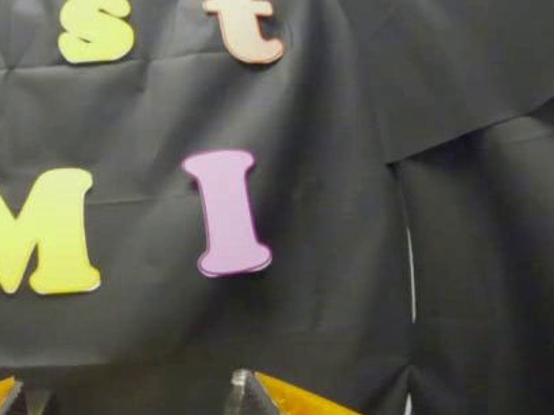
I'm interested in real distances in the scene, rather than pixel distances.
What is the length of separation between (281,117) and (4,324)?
894mm

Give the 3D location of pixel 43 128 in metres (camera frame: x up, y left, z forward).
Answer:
(0.227, 0.557, 0.938)

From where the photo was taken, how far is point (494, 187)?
84.8 centimetres

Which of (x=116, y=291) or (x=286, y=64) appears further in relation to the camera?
(x=286, y=64)

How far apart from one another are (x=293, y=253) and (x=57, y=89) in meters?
0.76

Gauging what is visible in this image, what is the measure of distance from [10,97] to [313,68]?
835mm

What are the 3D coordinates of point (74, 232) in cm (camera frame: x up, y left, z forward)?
(-6.6, 45.9, 91.8)

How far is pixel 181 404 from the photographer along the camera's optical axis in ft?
3.03

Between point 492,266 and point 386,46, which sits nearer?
point 492,266

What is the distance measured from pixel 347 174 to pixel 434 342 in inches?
21.50

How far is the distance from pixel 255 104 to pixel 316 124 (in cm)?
17.8

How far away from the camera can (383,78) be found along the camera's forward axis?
1.15 metres

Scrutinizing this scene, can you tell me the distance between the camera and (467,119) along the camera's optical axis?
2.924 ft

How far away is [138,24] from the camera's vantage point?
3.534ft

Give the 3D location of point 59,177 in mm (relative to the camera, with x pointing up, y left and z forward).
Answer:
(84, 505, 931)

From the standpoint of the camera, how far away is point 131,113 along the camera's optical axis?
1.03m

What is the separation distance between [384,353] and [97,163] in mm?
937

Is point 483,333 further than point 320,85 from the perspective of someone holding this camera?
No

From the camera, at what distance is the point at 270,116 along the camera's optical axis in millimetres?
1117

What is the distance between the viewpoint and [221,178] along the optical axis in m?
1.05

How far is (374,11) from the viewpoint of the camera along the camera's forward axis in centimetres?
112.4
